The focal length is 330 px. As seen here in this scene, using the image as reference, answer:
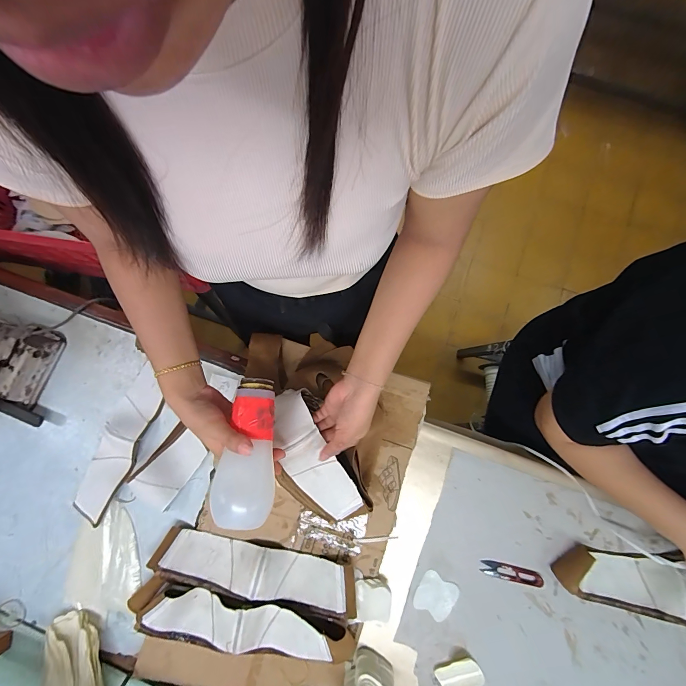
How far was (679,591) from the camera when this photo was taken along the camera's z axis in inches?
20.11

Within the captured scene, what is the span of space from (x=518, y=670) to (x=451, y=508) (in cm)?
26.9

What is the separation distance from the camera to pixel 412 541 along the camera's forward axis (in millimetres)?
560

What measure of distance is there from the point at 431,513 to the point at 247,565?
1.062 feet

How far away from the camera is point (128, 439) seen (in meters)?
0.55

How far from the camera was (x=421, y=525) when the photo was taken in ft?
1.86

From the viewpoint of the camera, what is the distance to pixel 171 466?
547 mm

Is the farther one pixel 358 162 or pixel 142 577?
pixel 142 577

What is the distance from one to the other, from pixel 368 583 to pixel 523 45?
65.8cm

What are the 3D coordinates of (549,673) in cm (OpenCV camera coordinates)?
(33.8, 54.6, 51.9)

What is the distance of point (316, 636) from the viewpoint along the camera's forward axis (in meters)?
0.48

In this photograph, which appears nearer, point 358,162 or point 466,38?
point 466,38

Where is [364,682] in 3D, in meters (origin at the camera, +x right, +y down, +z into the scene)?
(0.032, 0.519, 0.474)

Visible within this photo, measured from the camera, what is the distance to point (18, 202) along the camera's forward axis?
0.83 meters

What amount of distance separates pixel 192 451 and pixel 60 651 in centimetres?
35.2

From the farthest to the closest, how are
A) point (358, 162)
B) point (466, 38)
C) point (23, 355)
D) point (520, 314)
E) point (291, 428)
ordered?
point (520, 314) → point (23, 355) → point (291, 428) → point (358, 162) → point (466, 38)

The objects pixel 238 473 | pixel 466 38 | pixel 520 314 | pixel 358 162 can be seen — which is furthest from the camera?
pixel 520 314

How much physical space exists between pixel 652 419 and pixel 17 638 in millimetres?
993

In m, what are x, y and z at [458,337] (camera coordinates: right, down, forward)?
(0.477, -0.014, 1.362)

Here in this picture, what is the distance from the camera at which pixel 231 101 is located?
0.18 metres

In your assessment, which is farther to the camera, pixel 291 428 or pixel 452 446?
pixel 452 446

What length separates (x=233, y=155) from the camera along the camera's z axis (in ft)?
0.68

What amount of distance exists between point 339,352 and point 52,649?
0.66m
